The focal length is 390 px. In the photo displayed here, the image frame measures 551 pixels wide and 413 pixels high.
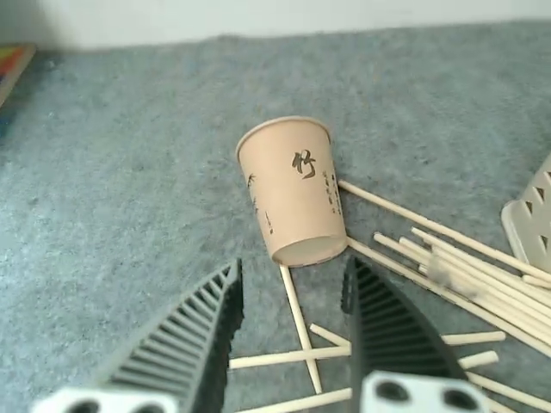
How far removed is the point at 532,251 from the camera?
0.260m

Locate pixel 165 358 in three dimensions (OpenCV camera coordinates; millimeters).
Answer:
(-24, 33, 85)

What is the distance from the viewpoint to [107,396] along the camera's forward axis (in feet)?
0.237

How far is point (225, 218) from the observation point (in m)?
0.310

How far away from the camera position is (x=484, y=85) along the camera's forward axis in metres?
0.370

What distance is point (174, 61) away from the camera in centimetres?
43.4

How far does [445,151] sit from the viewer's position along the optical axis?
0.329 metres

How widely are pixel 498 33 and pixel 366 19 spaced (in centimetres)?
13.9

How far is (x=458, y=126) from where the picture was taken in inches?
13.51

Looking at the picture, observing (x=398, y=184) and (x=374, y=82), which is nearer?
(x=398, y=184)

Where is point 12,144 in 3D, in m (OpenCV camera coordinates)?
(-0.257, -0.062, 0.382)

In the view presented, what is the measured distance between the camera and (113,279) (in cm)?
29.0

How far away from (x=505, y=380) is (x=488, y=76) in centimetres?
28.0

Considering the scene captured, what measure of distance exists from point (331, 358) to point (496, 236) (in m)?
0.149

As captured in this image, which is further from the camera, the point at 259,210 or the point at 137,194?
the point at 137,194

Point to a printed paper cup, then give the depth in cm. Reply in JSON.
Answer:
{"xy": [293, 192], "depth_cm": 24.8}

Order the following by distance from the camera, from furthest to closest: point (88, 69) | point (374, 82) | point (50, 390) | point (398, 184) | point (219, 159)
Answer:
1. point (88, 69)
2. point (374, 82)
3. point (219, 159)
4. point (398, 184)
5. point (50, 390)

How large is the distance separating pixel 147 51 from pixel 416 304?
0.394m
